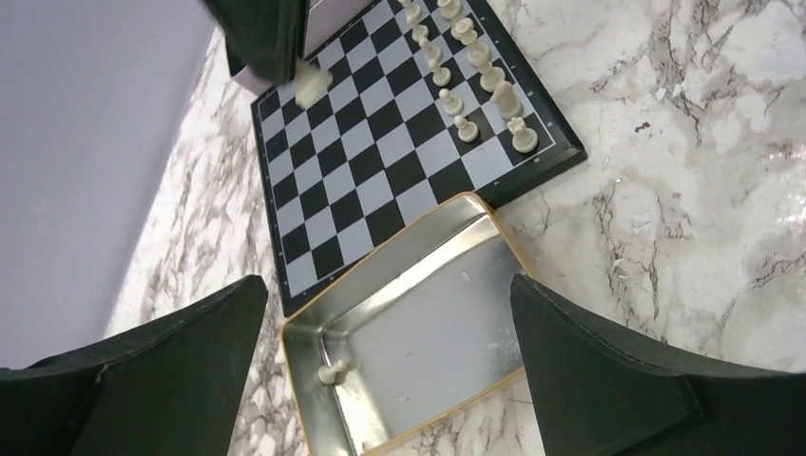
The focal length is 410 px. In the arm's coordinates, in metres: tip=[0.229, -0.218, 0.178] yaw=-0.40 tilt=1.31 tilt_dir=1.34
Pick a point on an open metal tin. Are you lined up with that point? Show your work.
Open metal tin: at (428, 313)
Where the gripper would land if lowered straight down: (521, 337)
Error right in the image ≈ -0.068 m
Error up in the image ≈ 0.023 m
Image right, in the arm's axes = (cos(yaw), sin(yaw)) = (cos(-0.40), sin(-0.40)) = (0.921, -0.389)
Image up, in the arm's axes = (-sin(yaw), cos(yaw)) = (0.389, 0.921)
Move = error right × image right + error up × image up = -0.068 × (0.921, -0.389) + 0.023 × (0.389, 0.921) = (-0.054, 0.048) m
Goal = tip + move = (0.229, -0.218) + (-0.054, 0.048) = (0.175, -0.170) m
Length of the move = √((-0.054)² + 0.048²) = 0.072 m
Lined up (within 0.02 m)? 0.072 ≥ 0.02, so no
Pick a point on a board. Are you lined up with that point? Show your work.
Board: at (380, 161)
Where the gripper would land if lowered straight down: (521, 337)
Error right in the image ≈ -0.101 m
Error up in the image ≈ 0.156 m
Image right, in the arm's axes = (cos(yaw), sin(yaw)) = (cos(-0.40), sin(-0.40)) = (0.921, -0.389)
Image up, in the arm's axes = (-sin(yaw), cos(yaw)) = (0.389, 0.921)
Move = error right × image right + error up × image up = -0.101 × (0.921, -0.389) + 0.156 × (0.389, 0.921) = (-0.032, 0.183) m
Goal = tip + move = (0.229, -0.218) + (-0.032, 0.183) = (0.197, -0.035) m
Length of the move = √((-0.032)² + 0.183²) = 0.186 m
Lined up (within 0.02 m)? 0.186 ≥ 0.02, so no
